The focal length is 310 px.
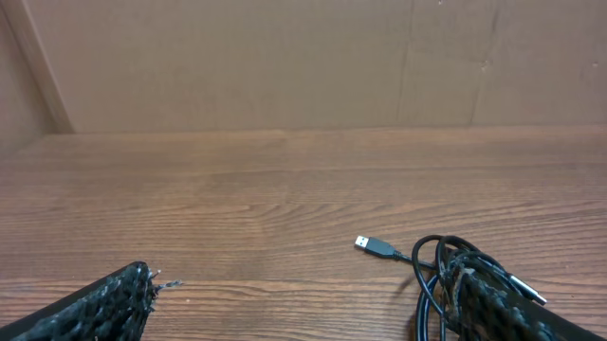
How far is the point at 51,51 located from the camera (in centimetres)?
56.4

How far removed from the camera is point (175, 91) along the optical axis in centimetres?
59.4

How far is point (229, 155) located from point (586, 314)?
0.479m

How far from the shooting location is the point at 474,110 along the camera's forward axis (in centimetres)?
59.9

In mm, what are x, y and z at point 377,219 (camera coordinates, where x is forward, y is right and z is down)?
(371, 87, 58)

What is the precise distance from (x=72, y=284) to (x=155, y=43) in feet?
1.398

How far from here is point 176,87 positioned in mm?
590

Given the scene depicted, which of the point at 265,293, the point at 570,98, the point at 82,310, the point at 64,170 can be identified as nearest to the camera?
the point at 82,310

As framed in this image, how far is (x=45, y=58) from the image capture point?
22.44 inches

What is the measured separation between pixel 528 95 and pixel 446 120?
15.5 cm

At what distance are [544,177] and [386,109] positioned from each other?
0.279m

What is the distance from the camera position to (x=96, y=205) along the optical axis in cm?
41.8

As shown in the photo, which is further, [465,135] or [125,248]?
[465,135]

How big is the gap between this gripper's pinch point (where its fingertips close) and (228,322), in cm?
20.4

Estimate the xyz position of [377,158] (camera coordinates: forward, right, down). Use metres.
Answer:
(0.504, 0.120, -0.020)

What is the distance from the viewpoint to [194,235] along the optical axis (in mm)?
359

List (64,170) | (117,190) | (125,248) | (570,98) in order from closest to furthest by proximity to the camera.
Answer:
(125,248) → (117,190) → (64,170) → (570,98)

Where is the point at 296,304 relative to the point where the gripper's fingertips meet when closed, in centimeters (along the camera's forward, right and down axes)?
(18.1, -0.6, 8.6)

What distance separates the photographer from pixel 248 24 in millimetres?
533

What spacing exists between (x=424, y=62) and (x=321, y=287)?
17.92 inches

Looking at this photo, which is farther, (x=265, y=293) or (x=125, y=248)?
(x=125, y=248)

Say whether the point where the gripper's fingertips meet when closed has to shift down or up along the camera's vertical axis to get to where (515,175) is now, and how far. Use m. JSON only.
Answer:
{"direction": "up", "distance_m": 0.027}

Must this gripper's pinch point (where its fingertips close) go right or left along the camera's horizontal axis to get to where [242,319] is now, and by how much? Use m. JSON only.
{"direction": "left", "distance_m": 0.053}

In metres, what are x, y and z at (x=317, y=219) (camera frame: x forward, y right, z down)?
(0.377, 0.015, 0.059)

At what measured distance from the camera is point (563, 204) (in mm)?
385

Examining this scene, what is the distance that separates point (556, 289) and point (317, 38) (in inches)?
18.89

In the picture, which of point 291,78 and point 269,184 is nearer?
point 269,184
